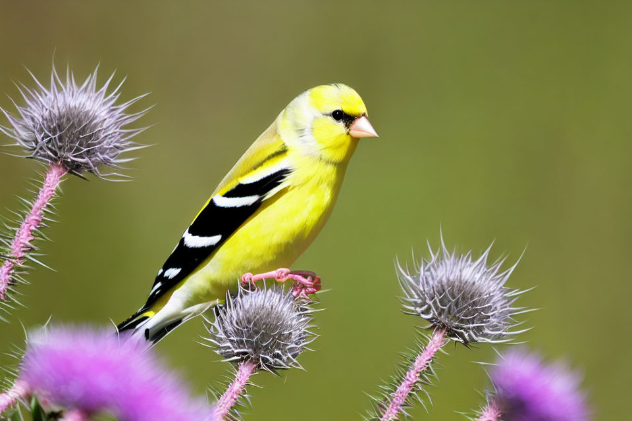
Does the spiky thistle head near column 461, row 296 surpass 0.03 m in width? Reply YES or NO.
YES.
